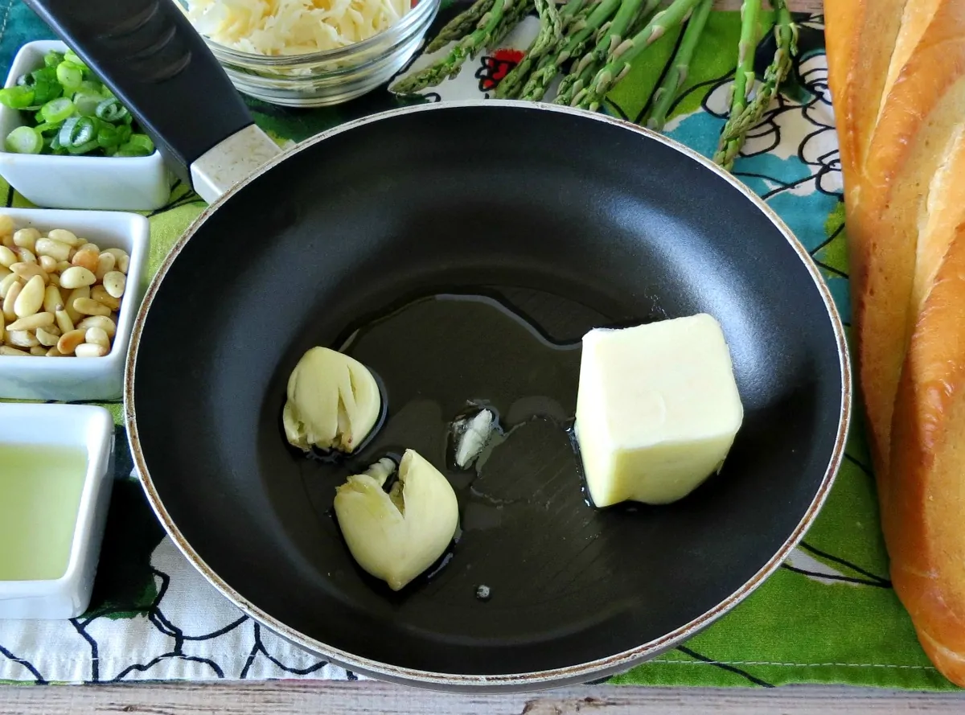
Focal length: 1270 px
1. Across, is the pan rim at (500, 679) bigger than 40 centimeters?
No
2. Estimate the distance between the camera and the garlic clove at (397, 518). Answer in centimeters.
35.5 centimeters
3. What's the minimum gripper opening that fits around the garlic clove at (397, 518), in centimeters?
3.5 centimeters
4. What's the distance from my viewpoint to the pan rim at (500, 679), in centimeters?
31.6 centimeters
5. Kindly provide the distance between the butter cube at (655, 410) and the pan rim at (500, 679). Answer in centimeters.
8.5 centimeters
